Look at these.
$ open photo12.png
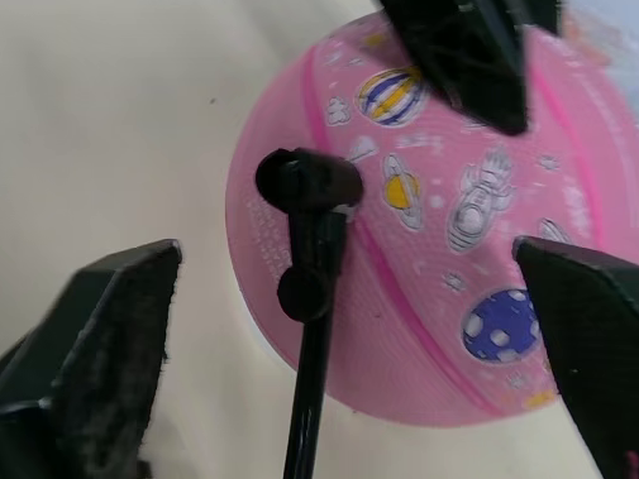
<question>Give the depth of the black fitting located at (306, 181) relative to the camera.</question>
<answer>10.2 cm</answer>
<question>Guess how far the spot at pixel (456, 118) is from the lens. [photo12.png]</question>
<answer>12.4 cm</answer>
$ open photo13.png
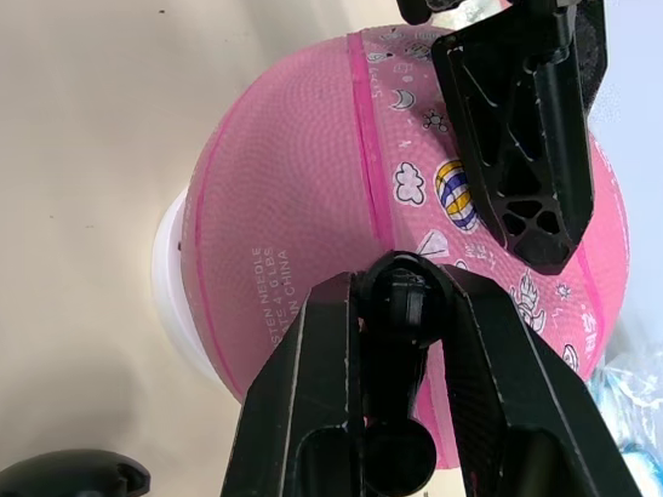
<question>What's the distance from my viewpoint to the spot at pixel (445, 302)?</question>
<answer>8.6 cm</answer>
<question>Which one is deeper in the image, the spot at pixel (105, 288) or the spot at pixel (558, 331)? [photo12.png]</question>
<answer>the spot at pixel (558, 331)</answer>
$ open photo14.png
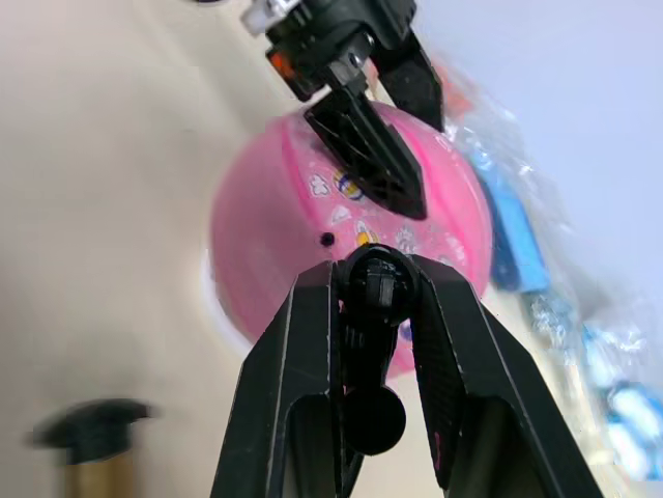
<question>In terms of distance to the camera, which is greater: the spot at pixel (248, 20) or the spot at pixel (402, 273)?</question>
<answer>the spot at pixel (248, 20)</answer>
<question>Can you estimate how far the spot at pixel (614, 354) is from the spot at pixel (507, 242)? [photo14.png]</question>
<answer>29.0 cm</answer>
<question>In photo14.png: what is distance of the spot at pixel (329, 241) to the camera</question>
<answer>18.1 cm</answer>
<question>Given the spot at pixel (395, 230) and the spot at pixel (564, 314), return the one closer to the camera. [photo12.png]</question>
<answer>the spot at pixel (564, 314)</answer>
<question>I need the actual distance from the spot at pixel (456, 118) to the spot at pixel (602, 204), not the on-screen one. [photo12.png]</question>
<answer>4.2 cm</answer>
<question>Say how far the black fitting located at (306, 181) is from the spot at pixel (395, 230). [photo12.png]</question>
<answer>3.3 cm</answer>
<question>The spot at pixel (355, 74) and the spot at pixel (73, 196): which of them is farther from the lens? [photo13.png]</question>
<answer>the spot at pixel (73, 196)</answer>
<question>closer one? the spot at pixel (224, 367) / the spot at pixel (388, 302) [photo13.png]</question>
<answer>the spot at pixel (388, 302)</answer>
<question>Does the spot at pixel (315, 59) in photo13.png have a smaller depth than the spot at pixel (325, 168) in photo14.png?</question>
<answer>yes</answer>
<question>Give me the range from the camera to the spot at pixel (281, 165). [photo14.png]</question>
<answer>19.1 cm</answer>
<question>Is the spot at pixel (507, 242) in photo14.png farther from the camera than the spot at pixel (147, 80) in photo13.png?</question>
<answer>yes</answer>
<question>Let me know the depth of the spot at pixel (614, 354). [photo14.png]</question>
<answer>60.8 cm</answer>
